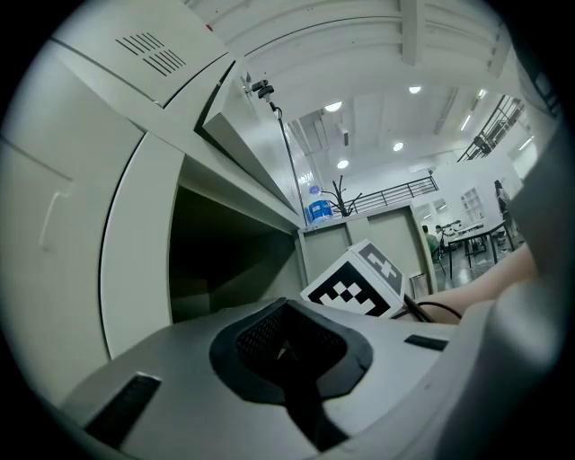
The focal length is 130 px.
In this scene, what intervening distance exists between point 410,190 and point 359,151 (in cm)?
288.4

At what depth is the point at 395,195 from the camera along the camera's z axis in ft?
15.641

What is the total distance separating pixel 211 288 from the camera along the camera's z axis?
0.431 meters

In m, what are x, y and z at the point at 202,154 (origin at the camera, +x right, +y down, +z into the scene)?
(-0.067, -0.061, 0.089)

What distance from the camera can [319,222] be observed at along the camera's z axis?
357 mm

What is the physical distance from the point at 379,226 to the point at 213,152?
0.298 metres

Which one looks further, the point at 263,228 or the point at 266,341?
the point at 263,228

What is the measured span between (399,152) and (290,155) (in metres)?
6.563

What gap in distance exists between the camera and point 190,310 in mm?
355

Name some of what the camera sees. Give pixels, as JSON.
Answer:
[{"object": "blue water jug", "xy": [316, 207]}]

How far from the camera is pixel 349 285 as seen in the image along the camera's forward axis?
0.104 meters

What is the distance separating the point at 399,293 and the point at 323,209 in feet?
0.951

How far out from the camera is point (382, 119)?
9.822 feet

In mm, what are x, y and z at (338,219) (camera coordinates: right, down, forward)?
(104, -22, 267)

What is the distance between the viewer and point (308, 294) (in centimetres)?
12.0

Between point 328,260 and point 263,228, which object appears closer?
point 328,260

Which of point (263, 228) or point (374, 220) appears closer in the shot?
point (374, 220)

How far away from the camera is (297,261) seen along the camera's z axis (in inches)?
12.48
